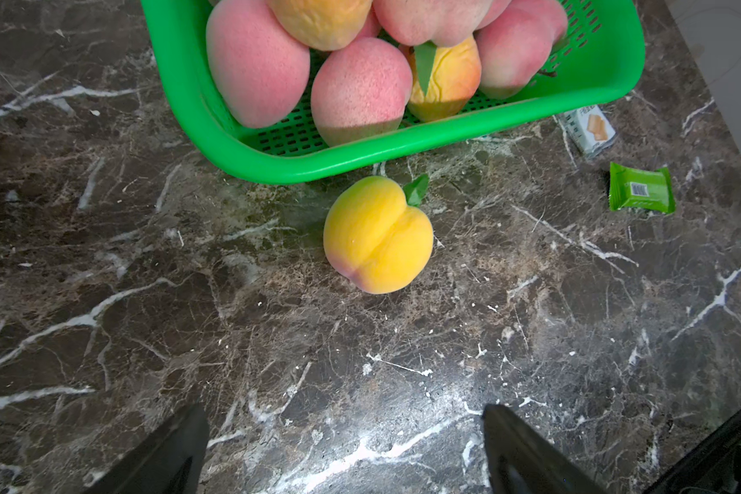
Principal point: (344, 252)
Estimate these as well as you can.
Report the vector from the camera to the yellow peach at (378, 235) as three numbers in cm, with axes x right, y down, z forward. (2.4, -1.2, 19.3)
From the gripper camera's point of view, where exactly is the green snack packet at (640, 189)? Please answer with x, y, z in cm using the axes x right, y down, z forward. (34.1, -7.1, 32.8)
